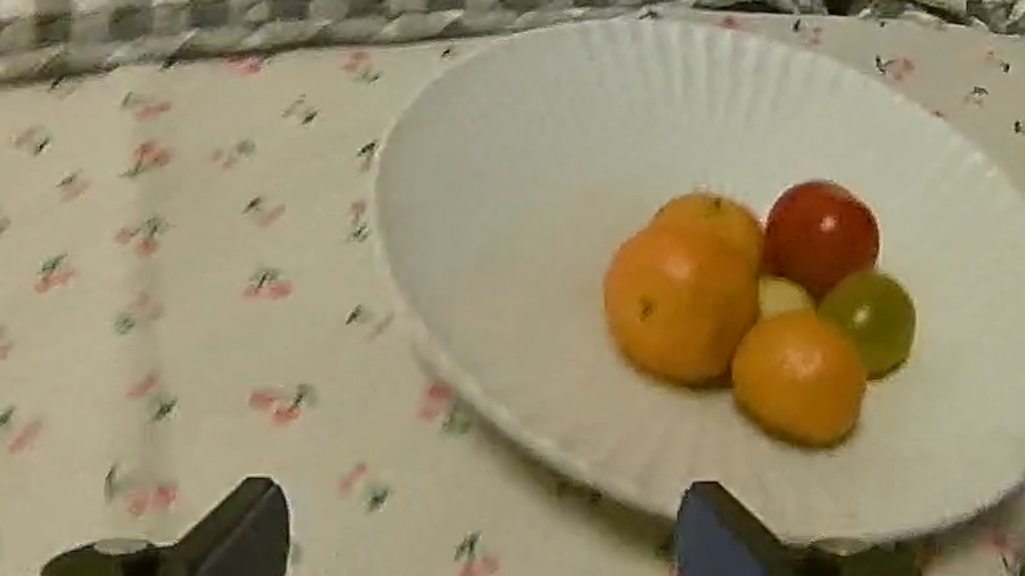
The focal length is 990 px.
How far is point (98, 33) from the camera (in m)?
0.349
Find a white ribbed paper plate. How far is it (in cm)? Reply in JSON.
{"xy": [514, 174], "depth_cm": 30.3}
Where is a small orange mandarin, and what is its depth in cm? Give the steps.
Pixel: (795, 372)
Edge pixels: (761, 425), (842, 334)
Apparent size = √((842 - 761)² + (425 - 334)²) = 122 px
Actual size ≈ 3.0 cm
Distance = focal length × actual size / apparent size = 990 × 3.0 / 122 = 24.3 cm
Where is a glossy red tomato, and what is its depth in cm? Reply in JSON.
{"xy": [825, 234], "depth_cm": 28.1}
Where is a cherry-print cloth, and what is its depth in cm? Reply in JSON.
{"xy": [5, 329], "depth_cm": 26.4}
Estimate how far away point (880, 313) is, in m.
0.259
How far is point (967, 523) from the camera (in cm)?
24.7
